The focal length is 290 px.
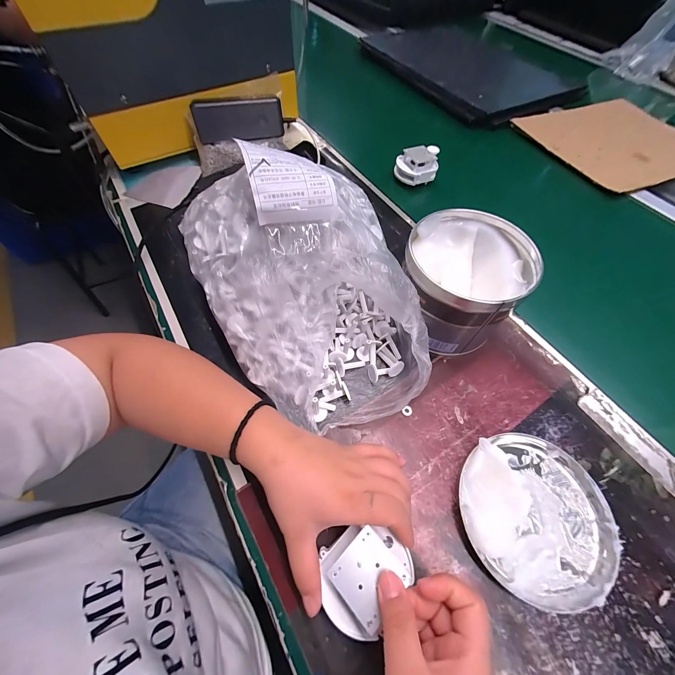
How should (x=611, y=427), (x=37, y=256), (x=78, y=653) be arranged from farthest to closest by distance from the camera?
(x=37, y=256) > (x=611, y=427) > (x=78, y=653)

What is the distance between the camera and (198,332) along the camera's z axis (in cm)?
34.7

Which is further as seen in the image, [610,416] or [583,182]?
[583,182]

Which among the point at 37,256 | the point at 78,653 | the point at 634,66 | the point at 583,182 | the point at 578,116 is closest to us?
the point at 78,653

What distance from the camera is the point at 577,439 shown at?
11.64 inches

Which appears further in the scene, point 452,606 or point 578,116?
point 578,116

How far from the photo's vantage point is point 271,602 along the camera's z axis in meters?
0.225

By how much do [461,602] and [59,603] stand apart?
24.3 centimetres

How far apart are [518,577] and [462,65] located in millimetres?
1024

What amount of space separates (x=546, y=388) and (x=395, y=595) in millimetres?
262

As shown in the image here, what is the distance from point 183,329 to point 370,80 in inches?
44.41

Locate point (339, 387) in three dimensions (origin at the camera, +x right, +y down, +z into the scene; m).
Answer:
(0.002, 0.053, 0.303)

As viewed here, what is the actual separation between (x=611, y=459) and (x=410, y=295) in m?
0.260

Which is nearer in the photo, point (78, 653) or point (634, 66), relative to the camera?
point (78, 653)

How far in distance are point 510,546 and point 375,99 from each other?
4.535ft

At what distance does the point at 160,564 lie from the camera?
9.16 inches

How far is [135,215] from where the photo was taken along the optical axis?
0.455 m

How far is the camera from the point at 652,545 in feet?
0.822

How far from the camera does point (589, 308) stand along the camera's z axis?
0.699 metres

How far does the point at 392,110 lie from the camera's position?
1126mm

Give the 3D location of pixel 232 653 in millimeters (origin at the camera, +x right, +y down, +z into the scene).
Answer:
(-100, 300, 275)

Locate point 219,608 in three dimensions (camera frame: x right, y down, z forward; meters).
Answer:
(-0.121, 0.277, 0.296)

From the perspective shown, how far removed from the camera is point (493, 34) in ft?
3.816
